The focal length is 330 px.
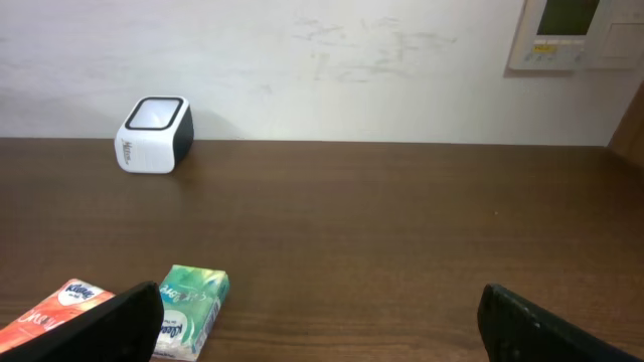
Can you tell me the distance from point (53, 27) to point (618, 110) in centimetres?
101.5

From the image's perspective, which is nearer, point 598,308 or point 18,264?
point 598,308

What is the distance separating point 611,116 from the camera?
617 mm

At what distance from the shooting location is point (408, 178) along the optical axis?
0.514 metres

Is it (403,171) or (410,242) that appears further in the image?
(403,171)

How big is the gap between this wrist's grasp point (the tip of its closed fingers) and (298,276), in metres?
0.243

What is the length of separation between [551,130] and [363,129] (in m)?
0.369

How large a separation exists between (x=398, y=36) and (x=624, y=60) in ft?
1.314

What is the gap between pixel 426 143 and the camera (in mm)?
639

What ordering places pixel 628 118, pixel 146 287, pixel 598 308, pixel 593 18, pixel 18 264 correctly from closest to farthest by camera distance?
pixel 146 287 < pixel 598 308 < pixel 18 264 < pixel 593 18 < pixel 628 118

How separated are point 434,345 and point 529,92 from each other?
53.1cm

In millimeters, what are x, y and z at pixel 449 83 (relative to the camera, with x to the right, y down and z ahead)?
(235, -173, 586)

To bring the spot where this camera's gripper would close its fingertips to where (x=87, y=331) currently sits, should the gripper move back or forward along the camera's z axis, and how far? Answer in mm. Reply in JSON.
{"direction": "back", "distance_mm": 29}

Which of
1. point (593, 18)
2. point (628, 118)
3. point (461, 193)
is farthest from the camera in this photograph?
point (628, 118)

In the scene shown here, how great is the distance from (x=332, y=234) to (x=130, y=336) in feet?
1.032

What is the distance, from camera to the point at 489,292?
9.0 cm

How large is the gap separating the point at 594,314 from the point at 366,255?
0.211m

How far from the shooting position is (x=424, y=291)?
31.5 cm

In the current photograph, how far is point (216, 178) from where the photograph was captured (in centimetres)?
50.3

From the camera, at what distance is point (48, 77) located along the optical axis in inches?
22.69

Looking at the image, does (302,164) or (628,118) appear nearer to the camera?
(302,164)

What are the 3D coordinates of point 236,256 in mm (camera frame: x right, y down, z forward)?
(-88, 83, 351)

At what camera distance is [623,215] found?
434 mm

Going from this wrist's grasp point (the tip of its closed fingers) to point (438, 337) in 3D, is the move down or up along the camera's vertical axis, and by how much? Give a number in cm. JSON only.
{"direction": "down", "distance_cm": 9.7}

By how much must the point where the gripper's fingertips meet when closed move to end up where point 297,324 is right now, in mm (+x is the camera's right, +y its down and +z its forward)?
(-18, 89, 185)

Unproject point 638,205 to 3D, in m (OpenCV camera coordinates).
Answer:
(0.451, 0.037, 0.457)

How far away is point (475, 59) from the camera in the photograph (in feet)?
1.854
